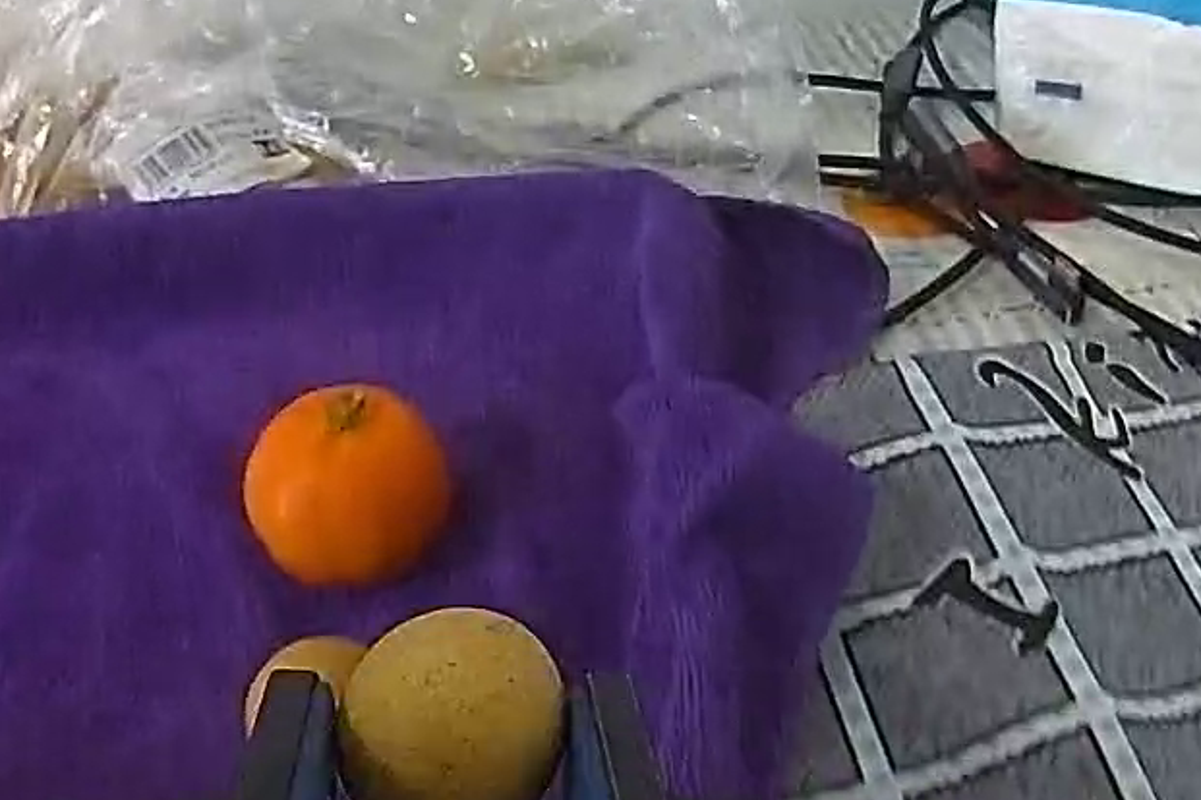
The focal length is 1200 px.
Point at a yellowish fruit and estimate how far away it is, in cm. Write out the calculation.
Location: (451, 708)
Opposite edges: (341, 724), (561, 724)
Apparent size = 561 - 341 = 220 px
Physical size ≈ 2.1 cm
Distance = focal length × physical size / apparent size = 1200 × 2.1 / 220 = 11.5 cm
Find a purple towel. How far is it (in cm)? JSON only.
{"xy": [0, 603], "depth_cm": 25.7}
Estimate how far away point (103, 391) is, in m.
0.310
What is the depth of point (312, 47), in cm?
34.8
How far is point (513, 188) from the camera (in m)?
0.296
